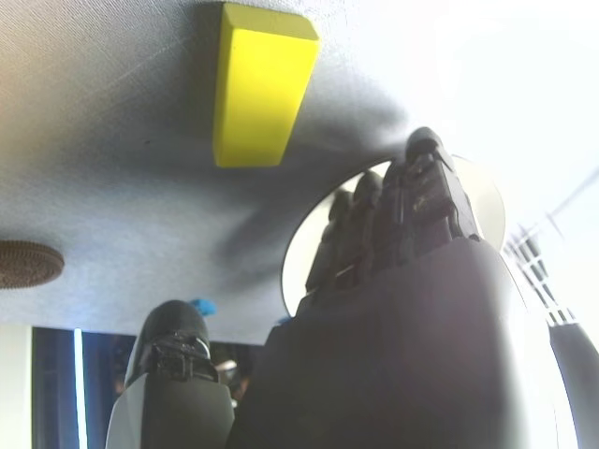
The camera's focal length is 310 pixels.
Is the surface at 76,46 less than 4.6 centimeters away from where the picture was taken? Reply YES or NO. NO.
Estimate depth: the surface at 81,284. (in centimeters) Roughly 20.7 centimeters.
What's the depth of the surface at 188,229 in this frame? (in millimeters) Roughly 193 millimeters.
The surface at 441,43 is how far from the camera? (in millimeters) Roughly 134 millimeters.
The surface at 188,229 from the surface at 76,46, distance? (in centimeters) Roughly 12.0 centimeters.
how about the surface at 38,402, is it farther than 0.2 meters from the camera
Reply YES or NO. YES.
